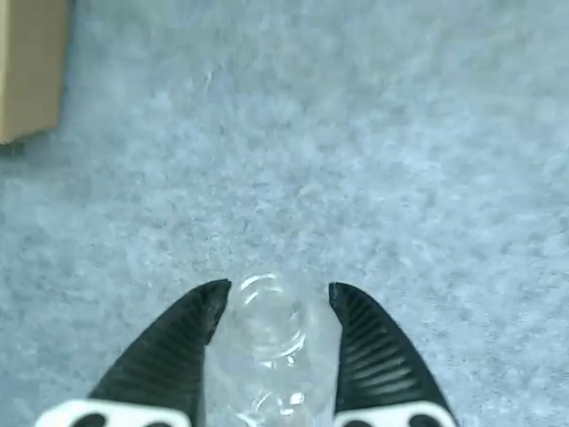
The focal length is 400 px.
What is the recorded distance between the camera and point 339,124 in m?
0.17

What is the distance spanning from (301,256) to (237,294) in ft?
0.12

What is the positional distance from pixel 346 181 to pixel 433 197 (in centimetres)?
4.1

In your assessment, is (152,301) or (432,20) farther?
(152,301)

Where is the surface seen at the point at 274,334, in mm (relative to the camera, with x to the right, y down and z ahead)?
(-10, 61, 201)

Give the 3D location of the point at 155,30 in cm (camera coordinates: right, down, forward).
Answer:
(-5.4, -7.2, 15.7)

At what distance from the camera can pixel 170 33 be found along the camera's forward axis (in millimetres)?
158

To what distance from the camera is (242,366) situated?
20.8 cm

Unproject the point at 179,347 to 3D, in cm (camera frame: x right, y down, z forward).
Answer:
(-2.6, 3.0, 9.2)

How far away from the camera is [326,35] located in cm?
15.7

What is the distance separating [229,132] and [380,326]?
108 mm

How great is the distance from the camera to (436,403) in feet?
0.26

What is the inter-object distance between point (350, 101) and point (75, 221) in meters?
0.14

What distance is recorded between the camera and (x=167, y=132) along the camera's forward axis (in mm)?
173

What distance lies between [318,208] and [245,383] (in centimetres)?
10.2

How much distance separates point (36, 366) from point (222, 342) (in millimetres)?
107

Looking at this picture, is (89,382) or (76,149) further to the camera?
(89,382)

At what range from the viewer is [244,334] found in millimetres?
201

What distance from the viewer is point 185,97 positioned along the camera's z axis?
16.7 cm

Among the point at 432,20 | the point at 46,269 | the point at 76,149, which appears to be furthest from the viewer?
the point at 46,269

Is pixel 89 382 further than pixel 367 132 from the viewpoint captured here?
Yes

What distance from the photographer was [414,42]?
0.16m

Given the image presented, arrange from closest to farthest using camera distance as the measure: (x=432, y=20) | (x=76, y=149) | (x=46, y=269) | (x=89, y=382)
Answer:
1. (x=432, y=20)
2. (x=76, y=149)
3. (x=46, y=269)
4. (x=89, y=382)
